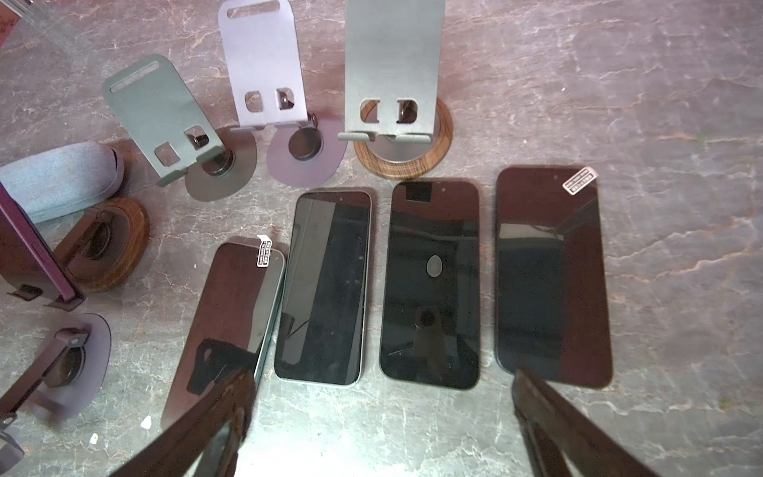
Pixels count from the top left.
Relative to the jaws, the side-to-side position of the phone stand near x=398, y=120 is 0.019 metres to the right.
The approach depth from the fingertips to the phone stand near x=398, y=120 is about 0.148 metres.
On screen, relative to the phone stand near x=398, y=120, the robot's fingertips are lower.
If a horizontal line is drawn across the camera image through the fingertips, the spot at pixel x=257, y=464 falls below it.
